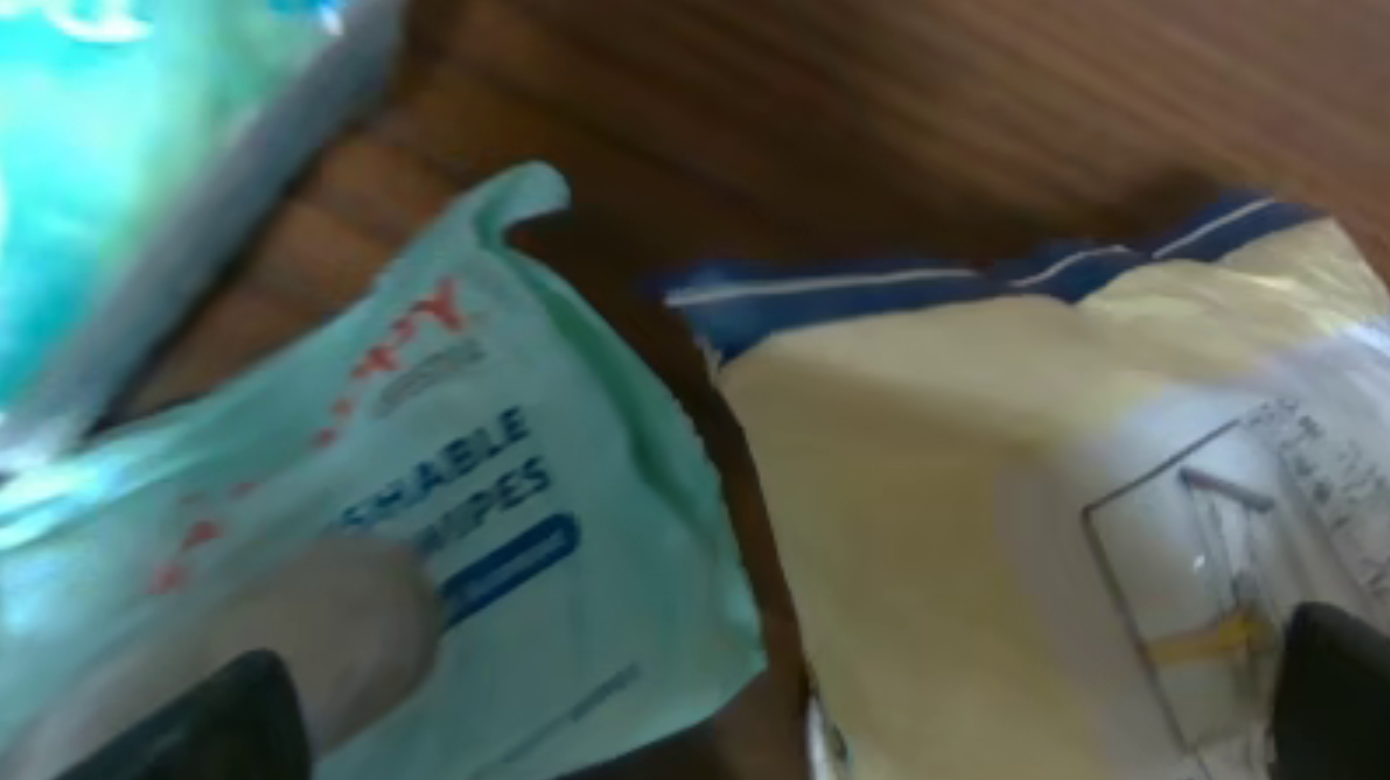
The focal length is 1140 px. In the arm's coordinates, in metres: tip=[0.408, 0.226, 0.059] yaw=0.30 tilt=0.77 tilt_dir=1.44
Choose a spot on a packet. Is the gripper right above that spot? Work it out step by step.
Packet: at (5, 85)
Spot straight below the gripper: (647, 711)
Error right in the picture ≈ -0.069 m
Error up in the picture ≈ 0.059 m
Picture right, in the arm's axes = (cos(yaw), sin(yaw)) = (cos(0.30), sin(0.30)) = (0.955, 0.296)
Picture up, in the arm's axes = (-sin(yaw), cos(yaw)) = (-0.296, 0.955)
Move = error right * picture right + error up * picture up = -0.069 * (0.955, 0.296) + 0.059 * (-0.296, 0.955) = (-0.083, 0.036) m
Target = tip + move = (0.408, 0.226) + (-0.083, 0.036) = (0.325, 0.262) m
Length of the move = sqrt((-0.083)^2 + 0.036^2) = 0.090 m
Lined up (within 0.02 m)? 0.090 >= 0.02, so no
